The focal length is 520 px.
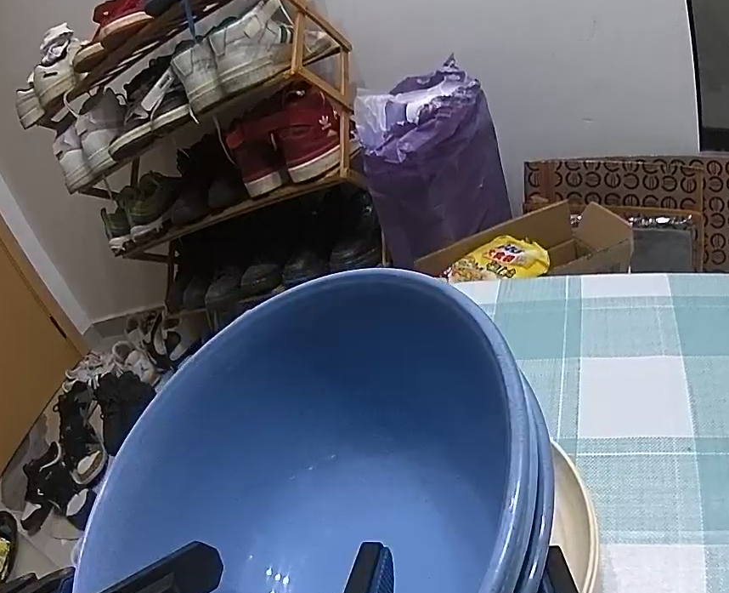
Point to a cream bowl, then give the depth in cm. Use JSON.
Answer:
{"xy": [575, 525], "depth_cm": 21.8}

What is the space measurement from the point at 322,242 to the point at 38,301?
1401mm

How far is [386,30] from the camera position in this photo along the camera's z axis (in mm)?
962

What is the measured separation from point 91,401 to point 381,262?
1050 millimetres

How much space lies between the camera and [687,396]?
29.4 cm

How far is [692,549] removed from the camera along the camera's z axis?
211 millimetres

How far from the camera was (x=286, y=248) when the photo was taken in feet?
3.793

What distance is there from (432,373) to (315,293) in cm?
5.4

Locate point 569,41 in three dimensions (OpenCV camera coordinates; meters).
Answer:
(0.351, -0.510, 0.859)

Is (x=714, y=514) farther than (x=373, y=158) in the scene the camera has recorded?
No

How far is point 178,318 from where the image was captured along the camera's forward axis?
132.9 centimetres

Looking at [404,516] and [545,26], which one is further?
[545,26]

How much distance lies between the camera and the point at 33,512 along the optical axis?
1.167 metres

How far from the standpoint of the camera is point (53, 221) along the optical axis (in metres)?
1.724

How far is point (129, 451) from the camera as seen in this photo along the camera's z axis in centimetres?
18.6

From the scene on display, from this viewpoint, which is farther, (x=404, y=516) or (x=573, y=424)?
(x=573, y=424)

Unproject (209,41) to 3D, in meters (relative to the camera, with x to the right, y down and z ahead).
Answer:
(-0.288, -0.468, 0.830)

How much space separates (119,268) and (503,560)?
1919 millimetres
